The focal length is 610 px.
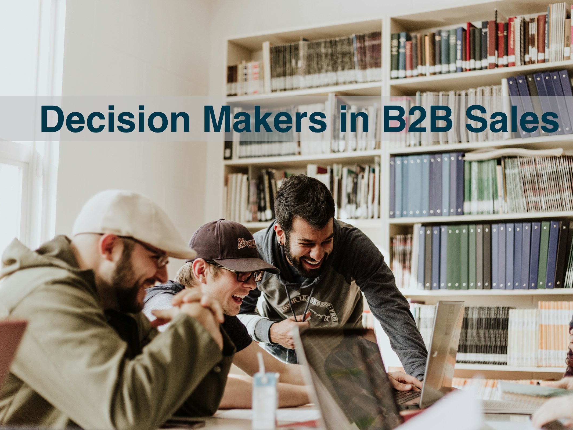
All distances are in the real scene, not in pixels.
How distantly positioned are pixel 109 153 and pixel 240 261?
162 cm

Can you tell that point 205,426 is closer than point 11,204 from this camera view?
Yes

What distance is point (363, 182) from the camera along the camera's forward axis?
335 cm

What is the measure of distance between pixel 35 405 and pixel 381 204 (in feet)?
7.85

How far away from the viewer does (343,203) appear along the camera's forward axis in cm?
337

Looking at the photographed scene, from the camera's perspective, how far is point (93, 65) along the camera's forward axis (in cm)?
312

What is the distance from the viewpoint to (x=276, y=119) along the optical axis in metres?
3.64

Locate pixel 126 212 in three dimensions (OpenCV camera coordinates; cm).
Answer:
(-31, 0, 119)

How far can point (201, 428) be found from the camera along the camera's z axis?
4.16 ft

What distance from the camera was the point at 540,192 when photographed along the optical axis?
2.96m

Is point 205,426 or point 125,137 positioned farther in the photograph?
point 125,137

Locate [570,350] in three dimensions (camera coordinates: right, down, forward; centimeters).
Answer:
(94, 45, 201)

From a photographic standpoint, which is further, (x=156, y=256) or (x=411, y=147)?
(x=411, y=147)

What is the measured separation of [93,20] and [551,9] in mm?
2279

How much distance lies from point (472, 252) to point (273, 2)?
203 centimetres

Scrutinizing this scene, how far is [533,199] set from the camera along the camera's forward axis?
9.74ft

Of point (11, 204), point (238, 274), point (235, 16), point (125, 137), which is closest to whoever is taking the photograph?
point (238, 274)

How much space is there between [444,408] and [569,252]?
2.24m

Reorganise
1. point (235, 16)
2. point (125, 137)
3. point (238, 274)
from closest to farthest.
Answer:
point (238, 274)
point (125, 137)
point (235, 16)

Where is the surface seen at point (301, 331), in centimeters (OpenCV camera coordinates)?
(3, 22, 116)

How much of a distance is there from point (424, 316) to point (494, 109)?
1.11m

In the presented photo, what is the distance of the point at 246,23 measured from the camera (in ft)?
13.0

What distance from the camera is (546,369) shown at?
9.27ft
